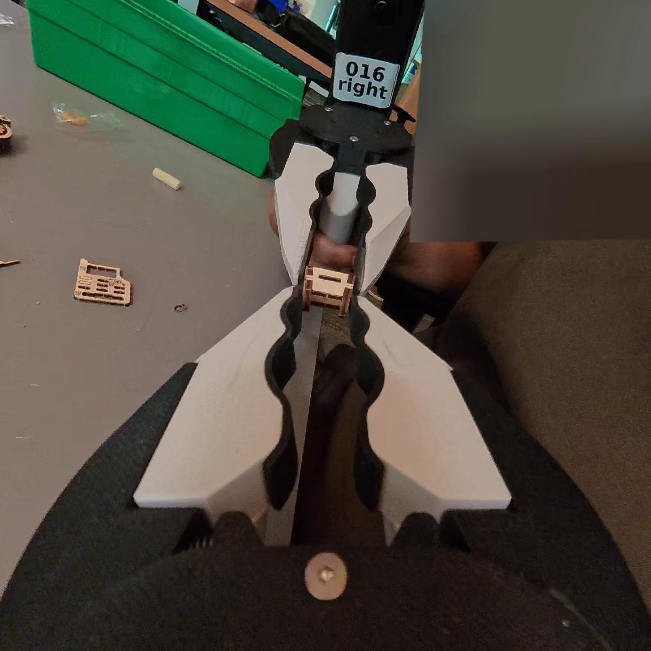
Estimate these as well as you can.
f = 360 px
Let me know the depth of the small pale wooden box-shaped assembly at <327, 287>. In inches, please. Roughly 5.7 in.
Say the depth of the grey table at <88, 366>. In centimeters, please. I'd estimate 18.7 cm.
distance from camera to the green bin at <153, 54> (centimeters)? Around 39.1 cm.
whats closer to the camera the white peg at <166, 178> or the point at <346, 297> The point at <346, 297> is closer.
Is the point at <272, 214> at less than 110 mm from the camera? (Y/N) N
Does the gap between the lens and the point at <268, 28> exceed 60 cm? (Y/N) Y
